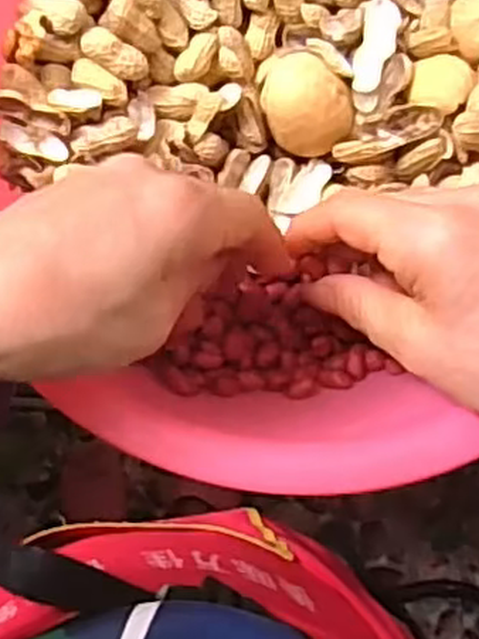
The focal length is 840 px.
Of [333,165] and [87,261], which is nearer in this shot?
[87,261]

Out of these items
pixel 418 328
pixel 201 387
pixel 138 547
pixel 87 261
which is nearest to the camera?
pixel 87 261

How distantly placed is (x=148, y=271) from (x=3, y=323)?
4.3 centimetres

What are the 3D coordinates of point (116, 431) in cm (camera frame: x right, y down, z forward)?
(-4.1, 3.7, 27.7)

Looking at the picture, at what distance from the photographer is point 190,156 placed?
34.0 centimetres

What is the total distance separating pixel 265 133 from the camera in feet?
1.109

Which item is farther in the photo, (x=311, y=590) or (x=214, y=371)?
(x=311, y=590)

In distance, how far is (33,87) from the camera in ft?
1.036

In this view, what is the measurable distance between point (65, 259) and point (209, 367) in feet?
0.378

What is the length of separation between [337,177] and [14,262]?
167 millimetres

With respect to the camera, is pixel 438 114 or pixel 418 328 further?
pixel 438 114

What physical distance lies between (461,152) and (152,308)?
149 millimetres

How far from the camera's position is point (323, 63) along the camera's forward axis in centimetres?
32.7

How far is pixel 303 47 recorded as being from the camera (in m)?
0.332

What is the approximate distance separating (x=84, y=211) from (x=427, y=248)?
0.107 metres

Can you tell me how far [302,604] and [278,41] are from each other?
10.51 inches

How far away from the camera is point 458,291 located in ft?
0.864

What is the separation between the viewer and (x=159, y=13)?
31.8 centimetres

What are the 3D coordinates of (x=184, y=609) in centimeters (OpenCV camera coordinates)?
(-2.3, 11.7, 33.9)

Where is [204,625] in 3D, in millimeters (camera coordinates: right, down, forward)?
(-14, 120, 331)

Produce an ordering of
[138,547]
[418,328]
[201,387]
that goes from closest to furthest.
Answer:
[418,328]
[201,387]
[138,547]

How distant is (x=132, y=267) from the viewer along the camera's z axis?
230mm

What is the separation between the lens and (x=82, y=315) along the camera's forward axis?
22.4cm
